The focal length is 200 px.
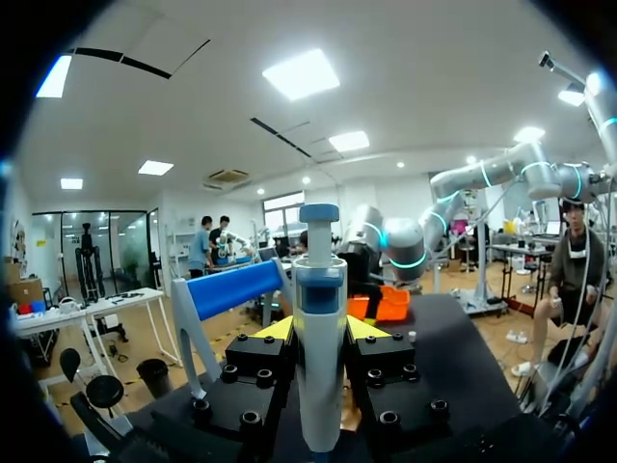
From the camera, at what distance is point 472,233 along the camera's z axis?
12.588ft

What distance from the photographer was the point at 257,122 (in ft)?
7.41

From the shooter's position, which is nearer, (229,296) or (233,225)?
(229,296)

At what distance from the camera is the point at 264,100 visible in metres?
1.85

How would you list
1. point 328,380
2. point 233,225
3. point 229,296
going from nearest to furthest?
1. point 328,380
2. point 229,296
3. point 233,225

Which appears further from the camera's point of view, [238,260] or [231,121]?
[238,260]

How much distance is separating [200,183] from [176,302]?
15.953ft

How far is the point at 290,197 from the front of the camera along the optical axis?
581.1cm

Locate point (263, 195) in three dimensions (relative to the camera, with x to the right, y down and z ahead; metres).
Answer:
(-1.638, -1.372, 5.871)

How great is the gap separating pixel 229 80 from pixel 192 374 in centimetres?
219.5

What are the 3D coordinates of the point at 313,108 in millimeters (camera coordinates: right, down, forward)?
(-59, -1647, 2159)

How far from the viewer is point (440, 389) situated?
0.27 metres

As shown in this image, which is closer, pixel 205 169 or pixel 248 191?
pixel 205 169

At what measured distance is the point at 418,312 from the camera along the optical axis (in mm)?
672

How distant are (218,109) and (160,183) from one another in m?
2.84

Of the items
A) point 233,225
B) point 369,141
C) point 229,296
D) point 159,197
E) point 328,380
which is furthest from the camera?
point 233,225

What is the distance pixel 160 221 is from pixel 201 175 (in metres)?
1.59

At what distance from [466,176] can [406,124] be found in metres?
2.73

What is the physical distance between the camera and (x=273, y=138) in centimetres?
281.8

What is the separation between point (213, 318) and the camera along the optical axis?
2.65m

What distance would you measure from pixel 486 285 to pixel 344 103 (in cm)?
288.6

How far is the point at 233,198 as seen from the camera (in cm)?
553.9

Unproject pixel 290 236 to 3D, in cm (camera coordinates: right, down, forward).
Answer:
(-80.2, -12.7, 588.1)
